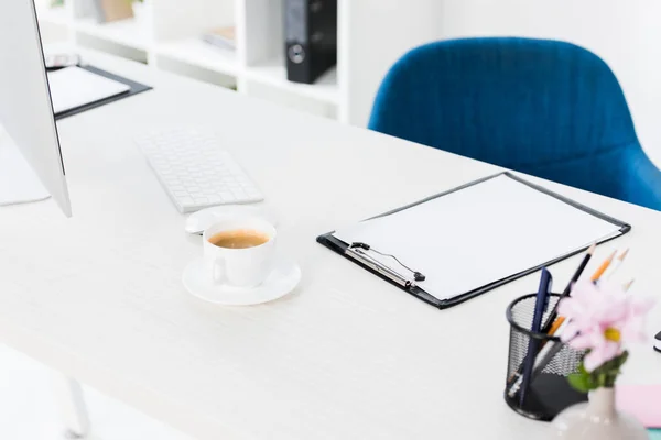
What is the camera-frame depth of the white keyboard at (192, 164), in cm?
130.0
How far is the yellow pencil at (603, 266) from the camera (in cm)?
77.3
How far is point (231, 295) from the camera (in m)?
0.991
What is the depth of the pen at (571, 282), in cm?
78.6
